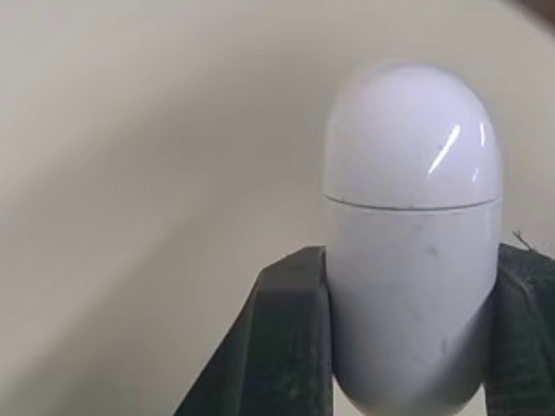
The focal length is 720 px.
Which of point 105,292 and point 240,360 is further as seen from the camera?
point 105,292

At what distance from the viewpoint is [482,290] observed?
0.079 m

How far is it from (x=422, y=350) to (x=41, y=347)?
112 mm

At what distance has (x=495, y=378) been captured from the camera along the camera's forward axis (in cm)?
8.0

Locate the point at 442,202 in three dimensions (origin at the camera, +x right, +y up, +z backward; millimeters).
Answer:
(18, 1, -76)

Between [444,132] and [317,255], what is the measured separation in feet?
0.074

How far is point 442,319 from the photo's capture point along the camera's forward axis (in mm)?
77

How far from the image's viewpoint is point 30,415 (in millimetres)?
153

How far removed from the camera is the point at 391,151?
0.252 ft

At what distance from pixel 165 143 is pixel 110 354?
88 millimetres

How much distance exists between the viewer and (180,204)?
220 millimetres

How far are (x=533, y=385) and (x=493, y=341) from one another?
1.4 cm

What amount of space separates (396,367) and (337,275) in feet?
0.040

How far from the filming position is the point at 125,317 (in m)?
0.181

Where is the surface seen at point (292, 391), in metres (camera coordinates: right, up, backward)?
(0.001, -0.017, -0.066)

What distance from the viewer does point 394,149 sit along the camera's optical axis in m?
0.077

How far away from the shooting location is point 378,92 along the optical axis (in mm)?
81

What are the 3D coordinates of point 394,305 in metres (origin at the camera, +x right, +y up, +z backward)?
(0.013, -0.011, -0.078)
